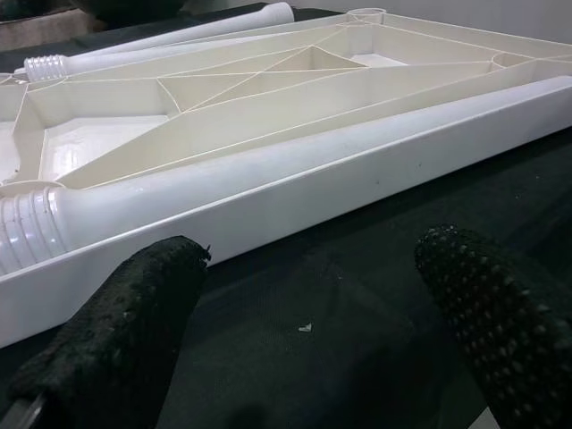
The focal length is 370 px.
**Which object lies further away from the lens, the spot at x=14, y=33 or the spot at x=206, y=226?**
the spot at x=14, y=33

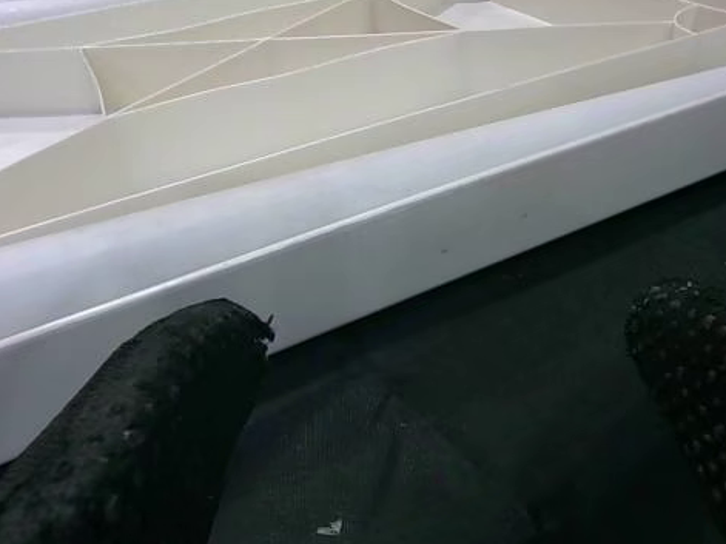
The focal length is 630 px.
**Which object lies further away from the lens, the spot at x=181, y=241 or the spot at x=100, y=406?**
the spot at x=181, y=241

